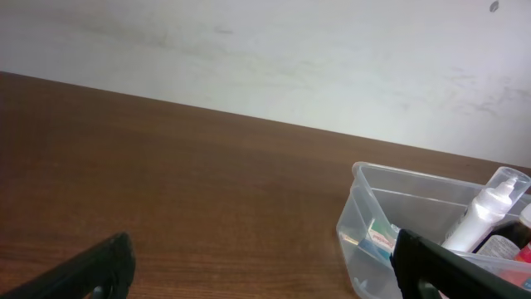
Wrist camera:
- Determine whether the container seen at [416, 200] is positioned to the right of the gripper in the frame. (yes/no)
= Yes.
- Give the along-axis distance from the fingertip plane to the container seen at [416, 200]. I need it in inches. Leave out the unit.
= 8.6
